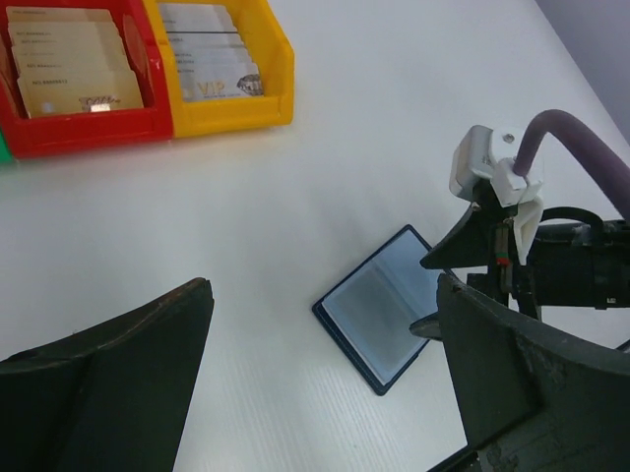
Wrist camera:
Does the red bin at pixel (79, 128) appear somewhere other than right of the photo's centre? yes
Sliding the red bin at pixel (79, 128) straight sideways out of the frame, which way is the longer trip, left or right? right
